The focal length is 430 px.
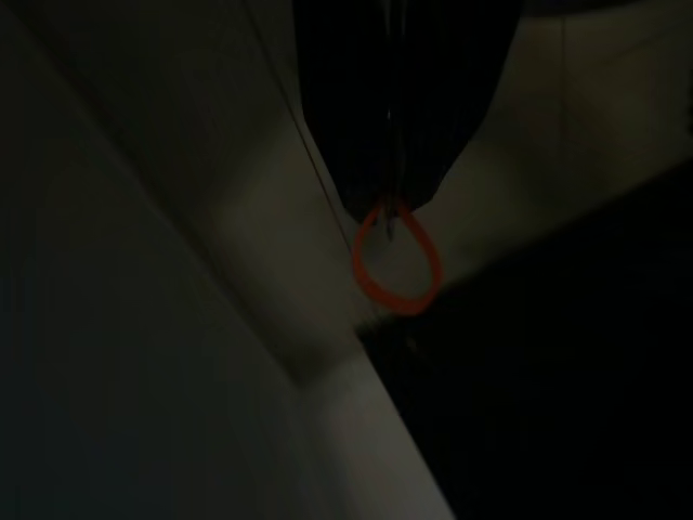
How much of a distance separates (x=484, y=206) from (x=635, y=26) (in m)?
0.448

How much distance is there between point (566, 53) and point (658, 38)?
0.217 metres

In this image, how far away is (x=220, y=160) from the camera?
0.838 meters

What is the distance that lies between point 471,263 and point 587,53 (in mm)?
488

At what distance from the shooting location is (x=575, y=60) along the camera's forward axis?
831 millimetres

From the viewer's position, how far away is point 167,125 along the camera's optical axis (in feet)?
2.761

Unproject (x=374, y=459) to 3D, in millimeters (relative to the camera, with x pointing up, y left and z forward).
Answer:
(-388, -60, 870)

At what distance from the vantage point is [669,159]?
1.026m

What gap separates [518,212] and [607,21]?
1.326 ft

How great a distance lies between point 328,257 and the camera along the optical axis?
0.889 meters

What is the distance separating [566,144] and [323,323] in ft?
2.165

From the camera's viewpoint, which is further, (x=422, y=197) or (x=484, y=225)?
(x=484, y=225)

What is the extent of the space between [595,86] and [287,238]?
2.306ft

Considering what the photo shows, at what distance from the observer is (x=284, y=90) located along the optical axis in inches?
31.29

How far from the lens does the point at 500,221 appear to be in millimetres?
978

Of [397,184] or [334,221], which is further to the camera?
[334,221]

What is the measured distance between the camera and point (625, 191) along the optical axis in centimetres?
104.0

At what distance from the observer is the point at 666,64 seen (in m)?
0.888

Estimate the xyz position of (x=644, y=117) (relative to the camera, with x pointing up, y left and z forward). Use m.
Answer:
(0.338, -0.668, 0.937)

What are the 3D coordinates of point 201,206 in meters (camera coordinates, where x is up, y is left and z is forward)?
(0.125, 0.283, 0.846)

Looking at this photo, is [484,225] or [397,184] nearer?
[397,184]
